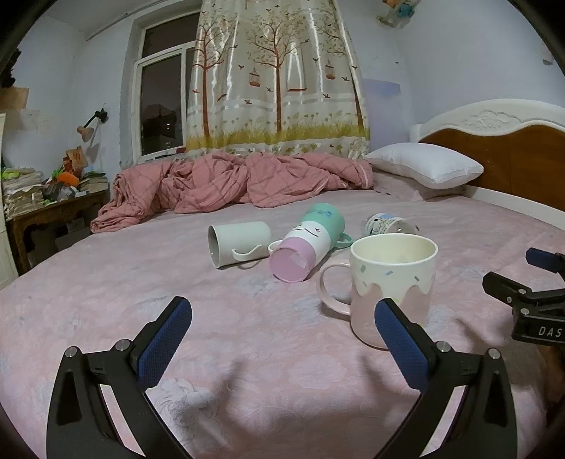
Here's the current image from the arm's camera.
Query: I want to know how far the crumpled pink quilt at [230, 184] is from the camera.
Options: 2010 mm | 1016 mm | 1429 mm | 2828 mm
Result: 1016 mm
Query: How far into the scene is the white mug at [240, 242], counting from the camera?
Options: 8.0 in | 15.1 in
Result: 15.1 in
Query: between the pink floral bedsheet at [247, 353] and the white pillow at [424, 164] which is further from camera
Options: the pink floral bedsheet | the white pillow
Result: the white pillow
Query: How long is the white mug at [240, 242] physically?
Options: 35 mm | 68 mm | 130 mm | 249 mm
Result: 130 mm
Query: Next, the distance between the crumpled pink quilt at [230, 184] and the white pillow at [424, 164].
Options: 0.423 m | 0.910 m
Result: 0.910 m
